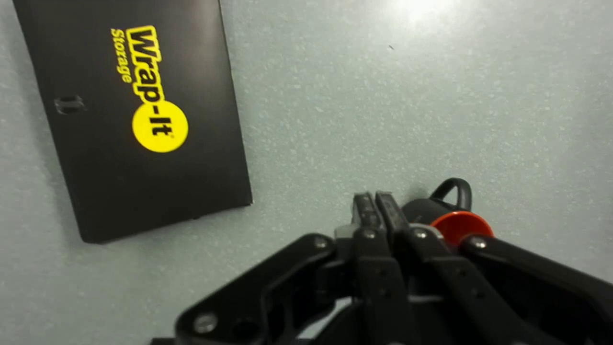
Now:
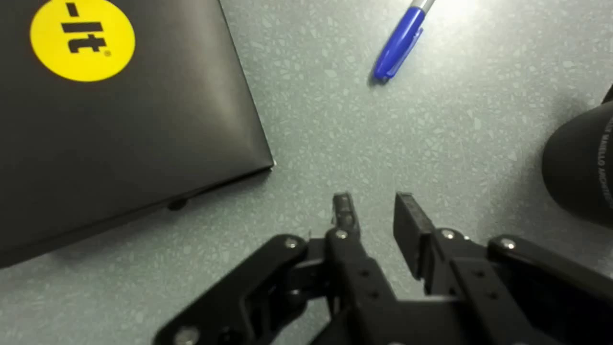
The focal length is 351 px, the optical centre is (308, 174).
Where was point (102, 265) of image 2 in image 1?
[142, 238]
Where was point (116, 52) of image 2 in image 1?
[177, 136]
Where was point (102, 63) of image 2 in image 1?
[169, 142]
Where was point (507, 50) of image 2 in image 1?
[393, 155]
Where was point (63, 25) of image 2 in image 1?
[150, 118]
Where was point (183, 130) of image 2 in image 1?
[207, 181]
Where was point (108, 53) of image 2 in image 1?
[172, 136]
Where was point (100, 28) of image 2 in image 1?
[169, 121]
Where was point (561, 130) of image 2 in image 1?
[405, 208]
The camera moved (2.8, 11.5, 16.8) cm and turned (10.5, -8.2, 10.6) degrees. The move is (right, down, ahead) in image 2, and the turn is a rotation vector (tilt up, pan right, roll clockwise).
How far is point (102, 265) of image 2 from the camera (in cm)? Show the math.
In image 1: (142, 238)
Lens distortion: small
Without the rotation = (142, 238) rotated by (-10.5, 8.2, -10.6) degrees = (212, 328)
Shift in x = 212 - 102 = 110 px
Pixels from centre = 212 - 308 = -96 px
Depth = (focal length × move right - pixels from centre × move ahead) / shift = (351 × 2.8 - (-96) × 16.8) / 110 = (982.8 - (-1612.8)) / 110 = 2595.6 / 110 = 23.6 cm
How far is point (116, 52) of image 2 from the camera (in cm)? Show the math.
In image 1: (177, 136)
Lens distortion: small
Without the rotation = (177, 136) rotated by (-10.5, 8.2, -10.6) degrees = (233, 220)
Shift in y = 220 - 52 = 168 px
Pixels from centre = 220 - 174 = 46 px
Depth = (focal length × move down - pixels from centre × move ahead) / shift = (351 × 11.5 - 46 × 16.8) / 168 = (4036.5 - 772.8) / 168 = 3263.7 / 168 = 19.4 cm
